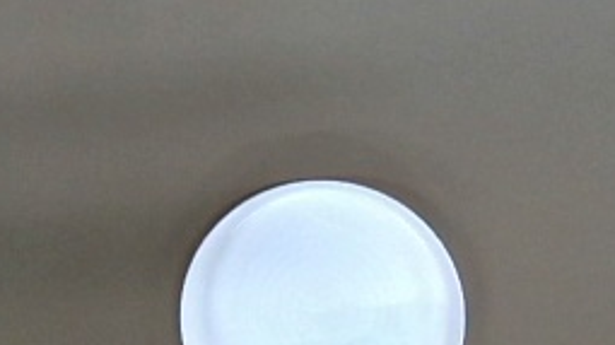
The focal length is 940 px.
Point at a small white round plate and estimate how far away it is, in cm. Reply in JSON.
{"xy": [321, 278], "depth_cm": 61.2}
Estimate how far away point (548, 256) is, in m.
0.611
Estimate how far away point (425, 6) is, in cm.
59.6
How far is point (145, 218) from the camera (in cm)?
61.4
